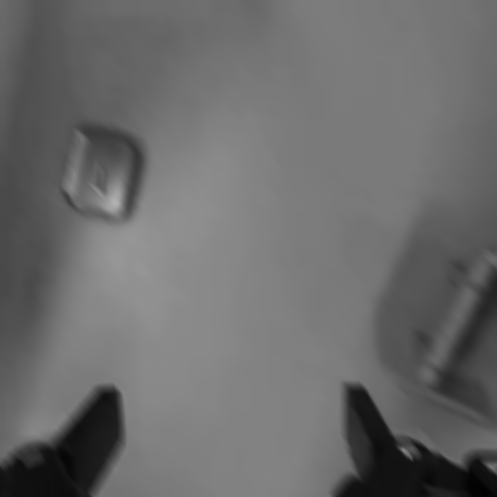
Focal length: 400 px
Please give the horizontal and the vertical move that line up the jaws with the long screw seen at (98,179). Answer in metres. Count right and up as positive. [-0.191, 0.102]
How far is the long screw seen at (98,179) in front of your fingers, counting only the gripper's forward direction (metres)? 0.354
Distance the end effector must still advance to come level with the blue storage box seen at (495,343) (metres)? 0.280
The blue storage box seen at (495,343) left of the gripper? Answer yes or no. no
